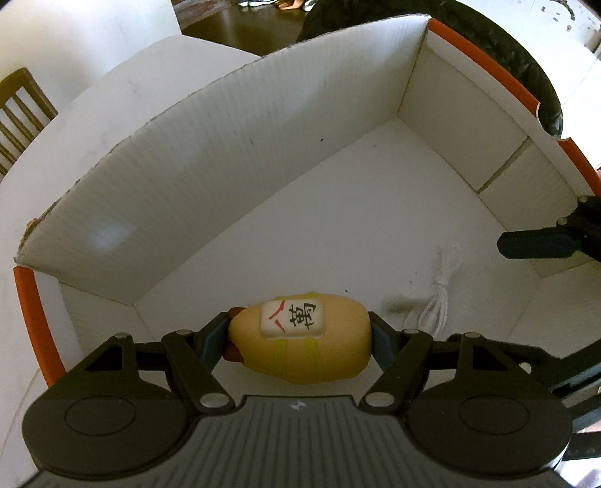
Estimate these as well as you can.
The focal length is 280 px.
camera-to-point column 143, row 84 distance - 256 mm
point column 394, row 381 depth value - 67 mm
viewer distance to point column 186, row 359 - 78 mm
